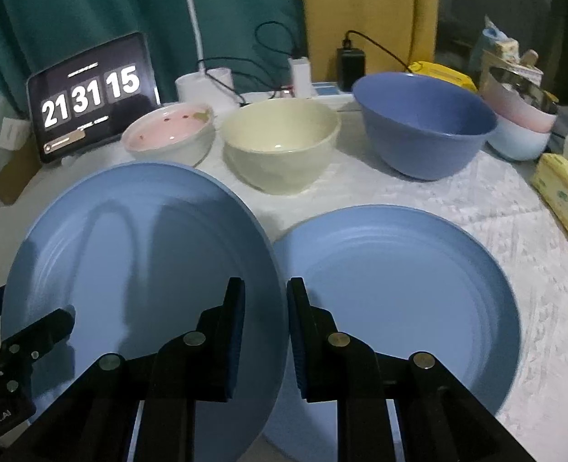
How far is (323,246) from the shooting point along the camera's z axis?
217mm

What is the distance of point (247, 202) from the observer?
281 mm

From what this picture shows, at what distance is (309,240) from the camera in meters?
0.214

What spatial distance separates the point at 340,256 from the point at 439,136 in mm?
130

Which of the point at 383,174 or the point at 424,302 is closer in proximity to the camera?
the point at 424,302

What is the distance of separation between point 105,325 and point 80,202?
8.6cm

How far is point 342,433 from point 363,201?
0.795 feet

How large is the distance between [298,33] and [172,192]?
1.345 ft

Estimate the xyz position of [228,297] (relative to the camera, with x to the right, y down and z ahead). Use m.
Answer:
(-0.020, 0.025, 0.101)

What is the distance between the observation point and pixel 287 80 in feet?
1.487

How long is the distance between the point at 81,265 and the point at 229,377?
151 mm

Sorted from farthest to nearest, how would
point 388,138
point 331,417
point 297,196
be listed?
point 297,196 → point 388,138 → point 331,417

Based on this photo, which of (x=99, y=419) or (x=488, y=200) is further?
(x=488, y=200)

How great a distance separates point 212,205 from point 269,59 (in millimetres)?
390

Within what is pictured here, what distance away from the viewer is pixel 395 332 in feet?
0.557

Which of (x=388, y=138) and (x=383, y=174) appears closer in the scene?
(x=388, y=138)

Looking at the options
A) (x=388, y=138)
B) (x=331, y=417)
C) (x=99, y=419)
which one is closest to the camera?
(x=99, y=419)

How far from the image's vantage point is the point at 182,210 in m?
0.161

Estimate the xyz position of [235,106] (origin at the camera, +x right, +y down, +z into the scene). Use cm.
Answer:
(-7.8, -20.1, 42.0)

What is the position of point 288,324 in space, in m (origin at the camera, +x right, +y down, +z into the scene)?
(0.002, 0.039, 0.113)

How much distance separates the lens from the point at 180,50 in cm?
39.2

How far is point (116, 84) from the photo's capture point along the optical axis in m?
0.358

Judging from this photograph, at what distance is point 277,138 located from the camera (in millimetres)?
320
